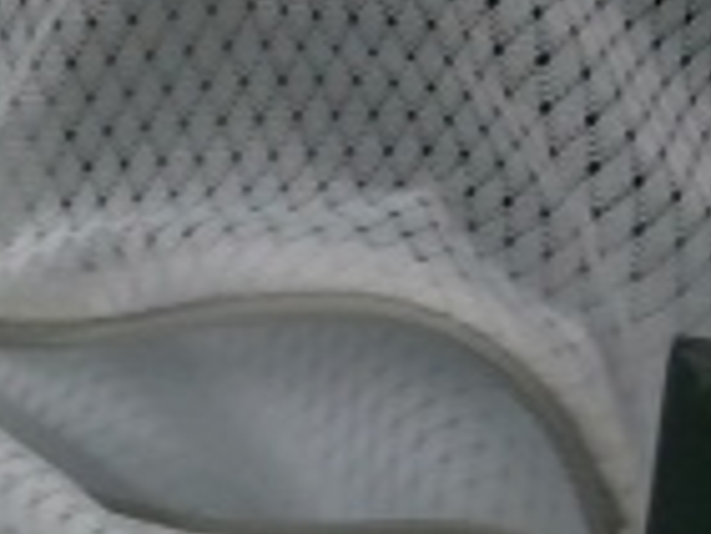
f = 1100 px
For this image, determine the depth of pixel [259, 118]. Measure in m. Just the number.
Answer: 0.162
What's the camera's distance to pixel [143, 526] in m? Just the number.
Answer: 0.181
What's the depth to pixel [249, 103] in m? Just the number.
Answer: 0.161
the depth at pixel [209, 531] in m? Just the number.
Answer: 0.184
What's the z-distance of pixel [456, 244] from the camera in m? Just the number.
Answer: 0.159
Distance of pixel [703, 380] from the lens in m? Just the number.
Answer: 0.096
What's the range from the camera to pixel [436, 486] in m? Just the number.
Answer: 0.170
